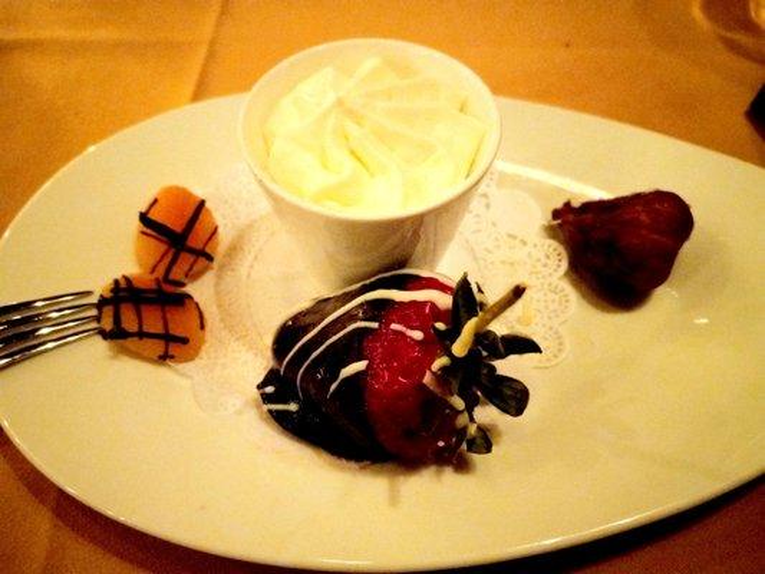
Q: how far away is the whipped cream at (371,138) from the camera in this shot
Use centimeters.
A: approximately 20.0 cm
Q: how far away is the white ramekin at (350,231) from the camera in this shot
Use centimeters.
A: approximately 18.4 cm
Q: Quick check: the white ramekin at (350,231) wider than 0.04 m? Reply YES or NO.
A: YES
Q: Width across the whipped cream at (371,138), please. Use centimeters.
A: approximately 5.3 cm
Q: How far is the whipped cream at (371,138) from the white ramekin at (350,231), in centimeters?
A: approximately 3.0 cm
